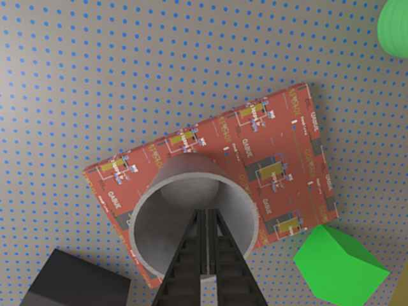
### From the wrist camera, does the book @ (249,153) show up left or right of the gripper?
right

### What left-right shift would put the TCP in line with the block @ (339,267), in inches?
right 4.9

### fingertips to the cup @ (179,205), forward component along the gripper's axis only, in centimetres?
10.0

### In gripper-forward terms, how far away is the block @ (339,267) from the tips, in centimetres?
7.2

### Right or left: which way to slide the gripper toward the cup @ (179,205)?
left

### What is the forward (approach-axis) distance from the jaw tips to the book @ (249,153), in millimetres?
117

